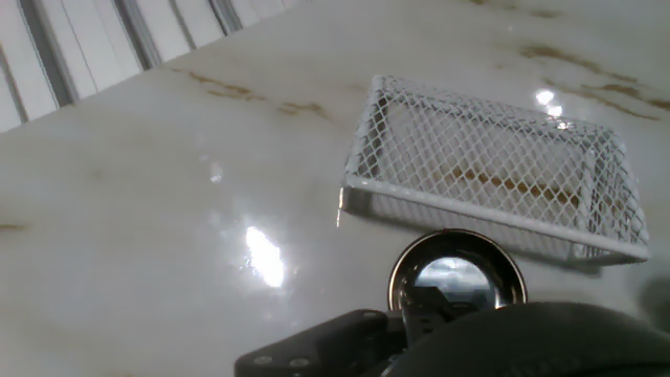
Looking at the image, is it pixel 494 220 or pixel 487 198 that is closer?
pixel 494 220

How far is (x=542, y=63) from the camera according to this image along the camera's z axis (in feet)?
0.802

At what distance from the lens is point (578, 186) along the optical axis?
9.08 inches

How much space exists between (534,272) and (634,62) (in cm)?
12.3

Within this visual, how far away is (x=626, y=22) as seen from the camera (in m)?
0.250

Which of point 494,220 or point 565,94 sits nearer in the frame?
point 494,220

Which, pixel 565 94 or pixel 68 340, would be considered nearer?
pixel 68 340

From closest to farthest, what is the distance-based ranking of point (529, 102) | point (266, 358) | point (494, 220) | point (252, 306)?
point (266, 358) → point (494, 220) → point (252, 306) → point (529, 102)

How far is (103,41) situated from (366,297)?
18.5 cm

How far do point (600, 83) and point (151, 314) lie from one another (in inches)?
9.74

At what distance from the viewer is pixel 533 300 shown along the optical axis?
224 millimetres

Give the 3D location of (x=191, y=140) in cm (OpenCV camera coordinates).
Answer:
(-7.4, -2.4, 23.3)

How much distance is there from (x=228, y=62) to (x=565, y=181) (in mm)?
177

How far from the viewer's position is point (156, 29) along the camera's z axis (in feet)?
0.801

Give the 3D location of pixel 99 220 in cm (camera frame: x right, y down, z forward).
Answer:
(-11.4, 1.4, 22.5)

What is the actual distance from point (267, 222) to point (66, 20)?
0.149 metres

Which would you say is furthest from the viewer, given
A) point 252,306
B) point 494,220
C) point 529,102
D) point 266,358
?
point 529,102

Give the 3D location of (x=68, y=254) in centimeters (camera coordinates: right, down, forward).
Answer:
(-12.7, 3.0, 22.2)

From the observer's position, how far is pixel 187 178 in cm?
23.0

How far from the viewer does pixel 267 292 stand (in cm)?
22.1

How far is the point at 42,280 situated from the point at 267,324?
0.106 metres

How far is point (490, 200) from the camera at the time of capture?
231 mm

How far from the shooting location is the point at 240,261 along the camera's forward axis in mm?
223
